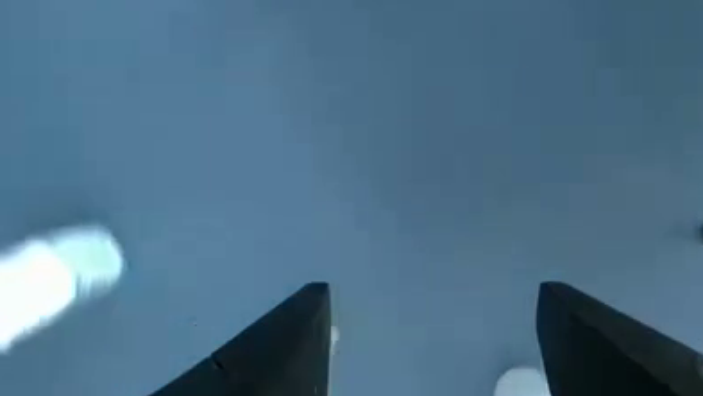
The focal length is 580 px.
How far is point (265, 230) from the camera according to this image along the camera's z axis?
1.132 ft

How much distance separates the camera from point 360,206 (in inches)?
13.23

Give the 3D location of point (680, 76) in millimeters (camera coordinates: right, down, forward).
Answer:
(178, -66, 303)

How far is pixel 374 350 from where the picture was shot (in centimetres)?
34.3

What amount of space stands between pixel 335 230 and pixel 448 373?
0.107 m

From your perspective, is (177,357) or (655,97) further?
(177,357)

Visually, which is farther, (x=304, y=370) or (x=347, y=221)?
(x=347, y=221)

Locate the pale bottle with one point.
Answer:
[29, 285]

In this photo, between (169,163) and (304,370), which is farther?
(169,163)

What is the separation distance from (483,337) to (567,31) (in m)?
0.177

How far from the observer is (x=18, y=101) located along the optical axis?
1.178 feet

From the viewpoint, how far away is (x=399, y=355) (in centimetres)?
34.1

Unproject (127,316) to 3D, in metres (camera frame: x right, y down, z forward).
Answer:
(-0.135, 0.072, 0.362)

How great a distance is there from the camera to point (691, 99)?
0.303m

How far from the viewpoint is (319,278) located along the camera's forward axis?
0.343 m

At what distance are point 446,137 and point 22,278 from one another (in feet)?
0.740

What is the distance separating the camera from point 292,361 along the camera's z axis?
0.077 metres

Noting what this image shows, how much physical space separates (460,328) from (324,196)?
0.110 m
